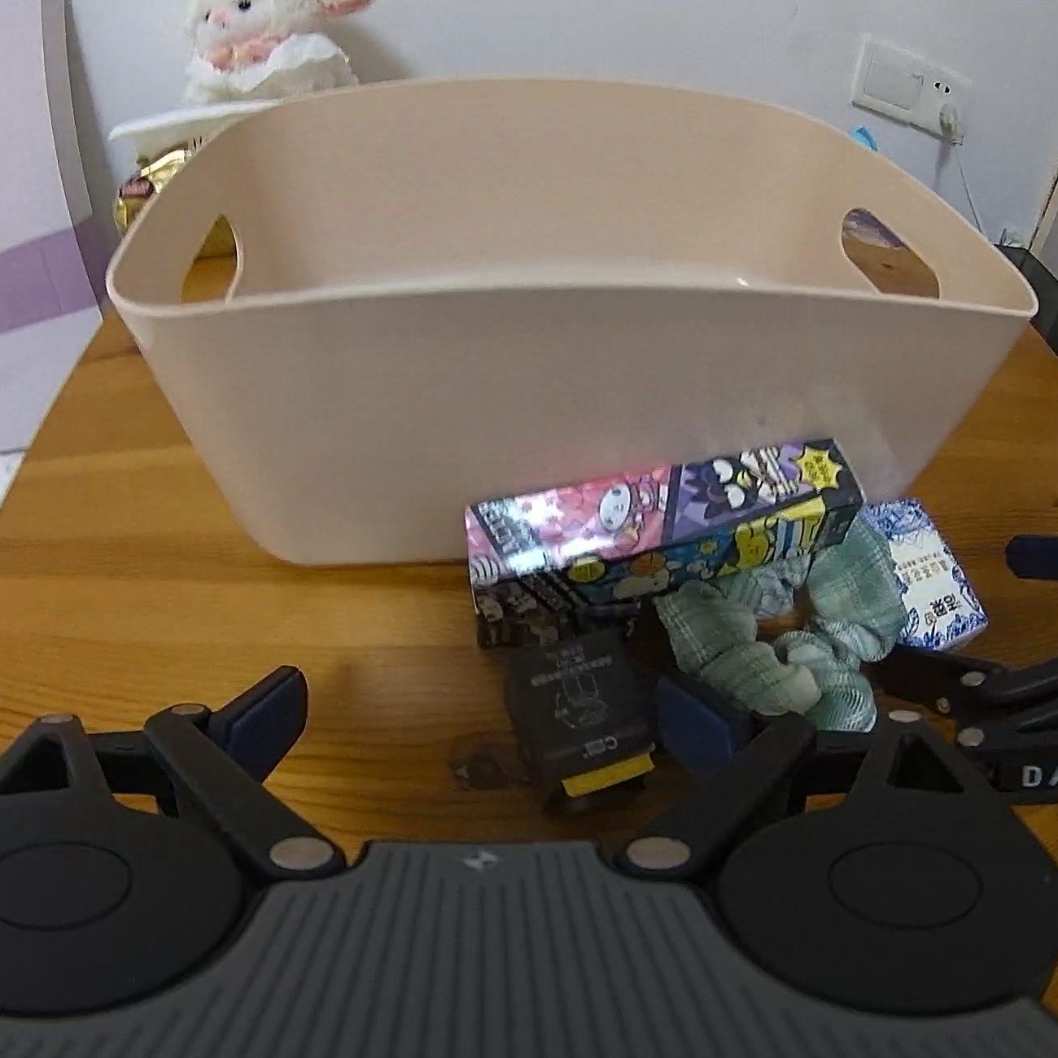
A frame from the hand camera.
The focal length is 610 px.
- With the gripper at the image centre, which of its sides is less likely to bump the blue-and-white patterned box at pixel (943, 611), right or left?
(A) left (B) right
- A
- Starting from the middle of the photo, should the arm slide right or left to avoid the blue-and-white patterned box at pixel (943, 611)?
(A) right (B) left
- B
